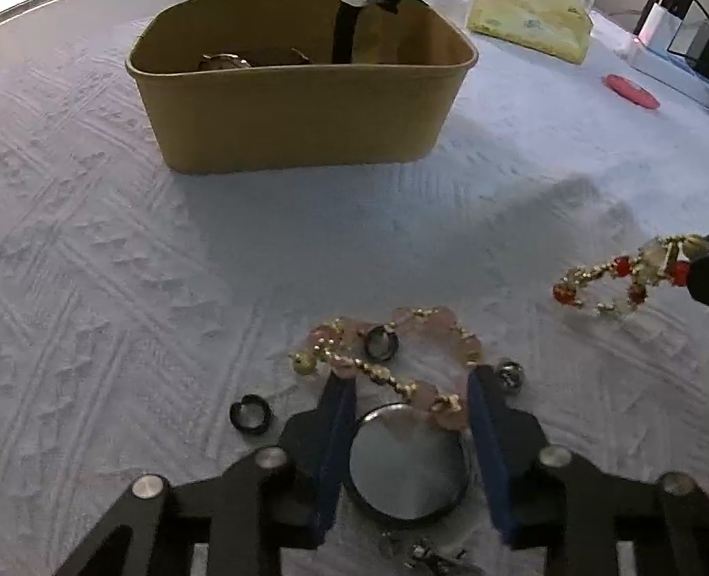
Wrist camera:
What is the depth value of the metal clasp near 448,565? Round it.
approximately 10 cm

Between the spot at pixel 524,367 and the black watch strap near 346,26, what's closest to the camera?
the spot at pixel 524,367

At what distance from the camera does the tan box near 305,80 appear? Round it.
approximately 15 cm

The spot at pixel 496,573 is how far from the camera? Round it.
approximately 10 cm

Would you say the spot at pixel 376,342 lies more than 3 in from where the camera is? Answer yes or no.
yes

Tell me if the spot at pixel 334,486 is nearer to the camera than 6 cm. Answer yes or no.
no

